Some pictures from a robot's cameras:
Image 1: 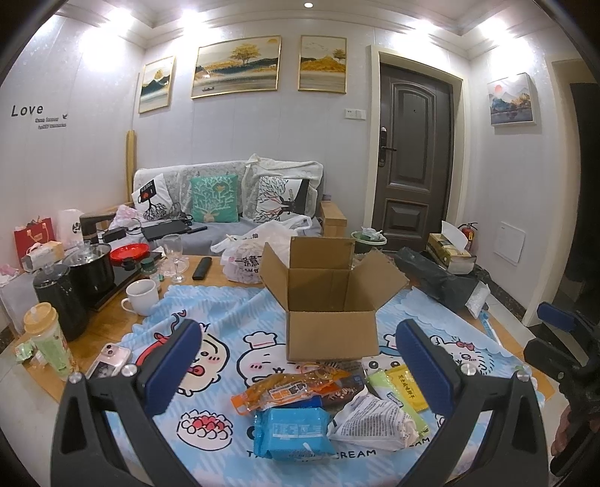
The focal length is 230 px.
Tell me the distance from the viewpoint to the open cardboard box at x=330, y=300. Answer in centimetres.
51.0

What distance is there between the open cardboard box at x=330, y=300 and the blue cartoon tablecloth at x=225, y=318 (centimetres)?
23.5

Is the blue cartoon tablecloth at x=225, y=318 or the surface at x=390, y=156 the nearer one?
blue cartoon tablecloth at x=225, y=318

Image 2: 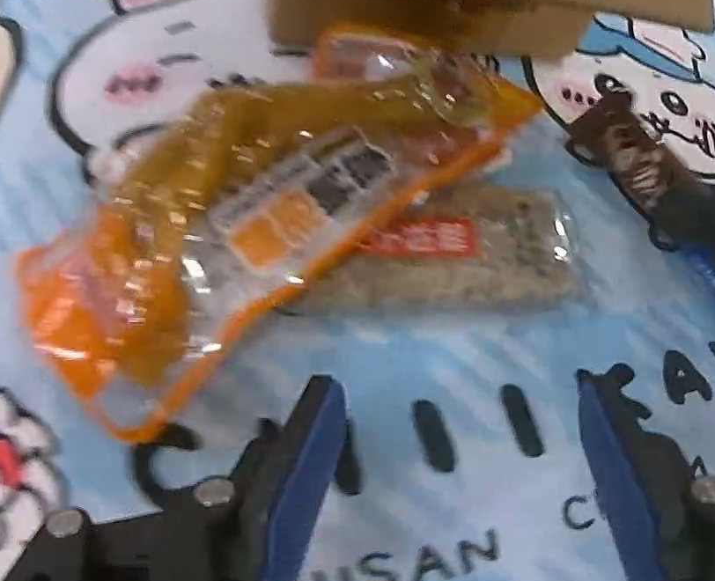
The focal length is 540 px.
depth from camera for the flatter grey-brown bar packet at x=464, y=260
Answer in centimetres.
15.9

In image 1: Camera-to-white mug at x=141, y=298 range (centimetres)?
42.1

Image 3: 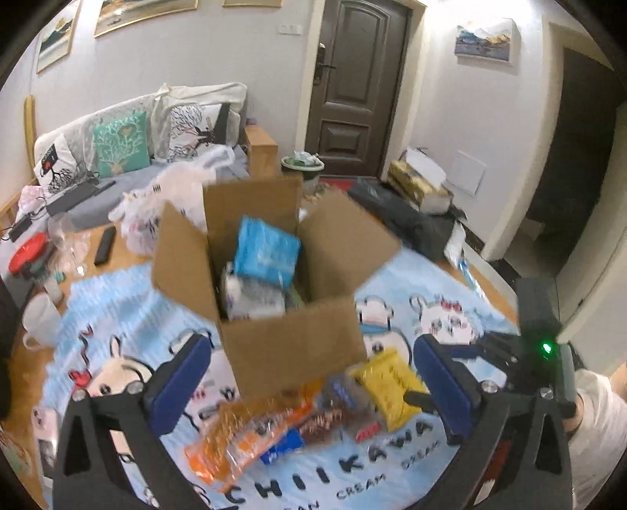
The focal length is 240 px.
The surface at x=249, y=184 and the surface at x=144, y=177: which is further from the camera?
surface at x=144, y=177

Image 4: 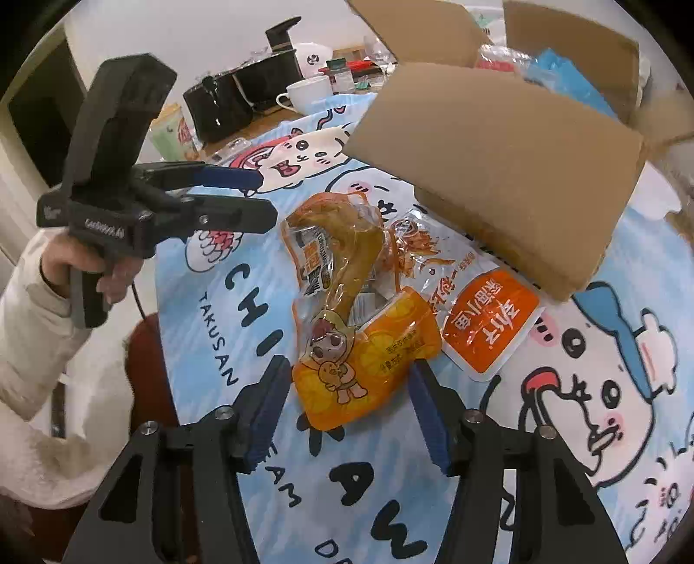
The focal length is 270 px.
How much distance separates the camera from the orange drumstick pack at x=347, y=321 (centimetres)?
13.2

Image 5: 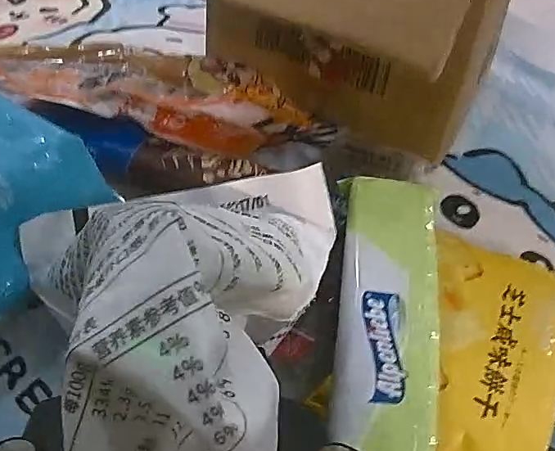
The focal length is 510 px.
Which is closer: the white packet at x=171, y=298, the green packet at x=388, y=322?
white packet

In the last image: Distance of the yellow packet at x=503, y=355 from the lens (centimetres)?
14.6

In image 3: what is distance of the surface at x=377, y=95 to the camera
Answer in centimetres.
175.2

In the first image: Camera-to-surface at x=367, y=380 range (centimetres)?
31.1

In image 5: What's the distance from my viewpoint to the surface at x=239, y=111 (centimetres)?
18.7

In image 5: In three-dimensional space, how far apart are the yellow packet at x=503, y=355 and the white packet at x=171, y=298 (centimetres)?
11.5

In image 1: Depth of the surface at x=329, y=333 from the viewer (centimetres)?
32.1

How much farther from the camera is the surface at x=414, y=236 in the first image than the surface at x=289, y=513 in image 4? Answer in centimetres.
214.3

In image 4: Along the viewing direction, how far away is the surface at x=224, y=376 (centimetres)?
15.2

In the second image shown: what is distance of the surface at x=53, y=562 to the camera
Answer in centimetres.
6.7

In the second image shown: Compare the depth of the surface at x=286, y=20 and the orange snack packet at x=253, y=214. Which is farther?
surface at x=286, y=20

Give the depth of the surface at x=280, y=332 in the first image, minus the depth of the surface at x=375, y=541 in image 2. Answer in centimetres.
33.0

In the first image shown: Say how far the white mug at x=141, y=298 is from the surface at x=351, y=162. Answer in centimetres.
182.2

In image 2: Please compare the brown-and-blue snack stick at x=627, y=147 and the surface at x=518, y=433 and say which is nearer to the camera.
surface at x=518, y=433

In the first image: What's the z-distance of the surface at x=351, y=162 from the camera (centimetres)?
180.9

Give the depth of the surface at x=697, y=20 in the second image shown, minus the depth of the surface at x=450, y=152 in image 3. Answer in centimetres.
-144.6

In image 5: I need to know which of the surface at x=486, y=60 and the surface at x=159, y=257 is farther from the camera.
surface at x=486, y=60

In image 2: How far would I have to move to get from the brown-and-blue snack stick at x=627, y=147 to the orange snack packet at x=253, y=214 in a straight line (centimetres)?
13.8

